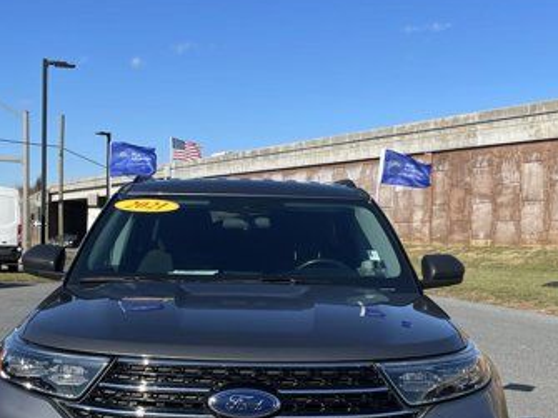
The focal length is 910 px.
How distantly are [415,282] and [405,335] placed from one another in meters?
1.17

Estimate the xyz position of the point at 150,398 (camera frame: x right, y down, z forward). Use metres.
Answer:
(-0.40, 0.60, 2.84)

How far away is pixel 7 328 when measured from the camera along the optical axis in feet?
40.9

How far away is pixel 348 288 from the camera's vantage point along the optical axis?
4043 millimetres

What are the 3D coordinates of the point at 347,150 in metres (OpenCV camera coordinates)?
(3.55, -3.02, 48.08)

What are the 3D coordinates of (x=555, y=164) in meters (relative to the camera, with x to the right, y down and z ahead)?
(10.75, -1.72, 36.05)

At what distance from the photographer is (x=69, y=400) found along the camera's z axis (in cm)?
289

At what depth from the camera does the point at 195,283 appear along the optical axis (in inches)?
157

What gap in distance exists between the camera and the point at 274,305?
3486 millimetres

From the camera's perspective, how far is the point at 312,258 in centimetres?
455

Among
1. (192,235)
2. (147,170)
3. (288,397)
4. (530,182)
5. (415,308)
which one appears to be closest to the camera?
(288,397)

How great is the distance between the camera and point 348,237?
15.7ft

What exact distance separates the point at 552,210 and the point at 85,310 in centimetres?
3473

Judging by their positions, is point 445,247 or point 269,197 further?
point 445,247

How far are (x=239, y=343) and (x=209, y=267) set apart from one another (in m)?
1.42

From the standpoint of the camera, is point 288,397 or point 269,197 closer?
point 288,397

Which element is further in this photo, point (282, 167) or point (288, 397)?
point (282, 167)

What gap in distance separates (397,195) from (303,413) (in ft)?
140

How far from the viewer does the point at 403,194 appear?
44.6 m

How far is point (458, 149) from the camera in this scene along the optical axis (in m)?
40.9

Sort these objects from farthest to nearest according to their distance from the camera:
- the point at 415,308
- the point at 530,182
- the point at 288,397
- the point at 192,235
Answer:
the point at 530,182 → the point at 192,235 → the point at 415,308 → the point at 288,397

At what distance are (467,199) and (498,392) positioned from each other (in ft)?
124

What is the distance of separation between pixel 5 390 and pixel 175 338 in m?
0.61
